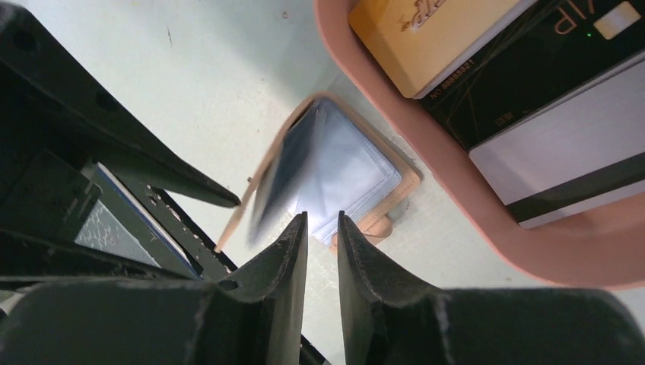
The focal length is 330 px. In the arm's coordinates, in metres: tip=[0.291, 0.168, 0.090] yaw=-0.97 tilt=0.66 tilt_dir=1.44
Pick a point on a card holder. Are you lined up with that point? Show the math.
Card holder: at (330, 170)
Where the gripper would land, going straight down: (383, 161)
Error right in the image ≈ -0.038 m
Error up in the image ≈ -0.015 m
Image right, in the arm's axes = (cos(yaw), sin(yaw)) = (cos(-0.97), sin(-0.97)) = (0.565, -0.825)
Image up, in the arm's axes = (-sin(yaw), cos(yaw)) = (0.825, 0.565)
Move = error right × image right + error up × image up = -0.038 × (0.565, -0.825) + (-0.015) × (0.825, 0.565) = (-0.034, 0.023) m
Target = tip + move = (0.291, 0.168) + (-0.034, 0.023) = (0.257, 0.191) m
Distance to move = √((-0.034)² + 0.023²) = 0.041 m
Lined up (within 0.02 m)? 0.041 ≥ 0.02, so no
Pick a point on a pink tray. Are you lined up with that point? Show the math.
Pink tray: at (583, 251)
Where the gripper would land, going straight down: (383, 161)
Error right in the image ≈ 0.109 m
Error up in the image ≈ -0.014 m
Image right, in the arm's axes = (cos(yaw), sin(yaw)) = (cos(-0.97), sin(-0.97)) = (0.565, -0.825)
Image up, in the arm's axes = (-sin(yaw), cos(yaw)) = (0.825, 0.565)
Move = error right × image right + error up × image up = 0.109 × (0.565, -0.825) + (-0.014) × (0.825, 0.565) = (0.050, -0.098) m
Target = tip + move = (0.291, 0.168) + (0.050, -0.098) = (0.341, 0.070) m
Distance to move = √(0.050² + (-0.098)²) = 0.110 m
Lined up (within 0.02 m)? 0.110 ≥ 0.02, so no
